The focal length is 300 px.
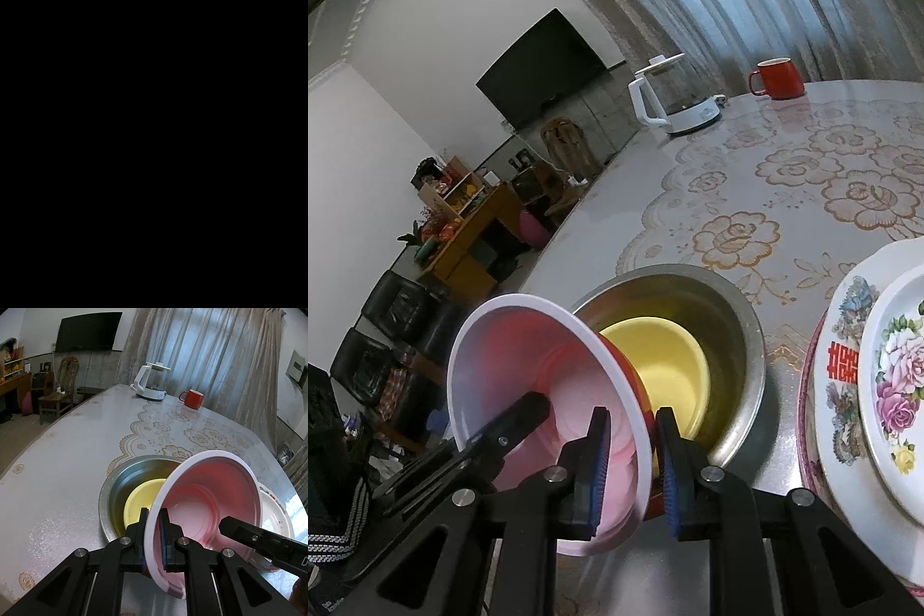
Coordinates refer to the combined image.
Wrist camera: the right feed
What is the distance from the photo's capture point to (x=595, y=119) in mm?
1906

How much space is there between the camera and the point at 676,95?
19.66 inches

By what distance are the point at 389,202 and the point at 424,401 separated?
1984mm

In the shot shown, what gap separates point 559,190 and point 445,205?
3.865 feet

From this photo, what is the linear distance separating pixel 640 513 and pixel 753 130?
548 millimetres

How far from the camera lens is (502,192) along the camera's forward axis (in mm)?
2662

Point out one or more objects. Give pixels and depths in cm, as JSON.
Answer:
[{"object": "yellow bowl", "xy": [662, 366], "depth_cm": 20.7}]

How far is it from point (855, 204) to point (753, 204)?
0.372 feet

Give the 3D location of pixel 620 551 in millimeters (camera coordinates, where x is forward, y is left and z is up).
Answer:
(148, -1, -156)

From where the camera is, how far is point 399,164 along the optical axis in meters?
2.309

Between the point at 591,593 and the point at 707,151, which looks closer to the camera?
the point at 591,593

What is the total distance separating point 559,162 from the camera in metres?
2.228

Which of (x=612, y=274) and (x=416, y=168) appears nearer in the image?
(x=612, y=274)

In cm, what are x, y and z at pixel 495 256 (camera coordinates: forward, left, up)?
(300.0, 128.5, 55.8)

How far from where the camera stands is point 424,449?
6.306 ft

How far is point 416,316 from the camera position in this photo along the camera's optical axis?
7.388ft

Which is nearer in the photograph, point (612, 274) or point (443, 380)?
point (612, 274)

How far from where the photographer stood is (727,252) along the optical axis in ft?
0.876
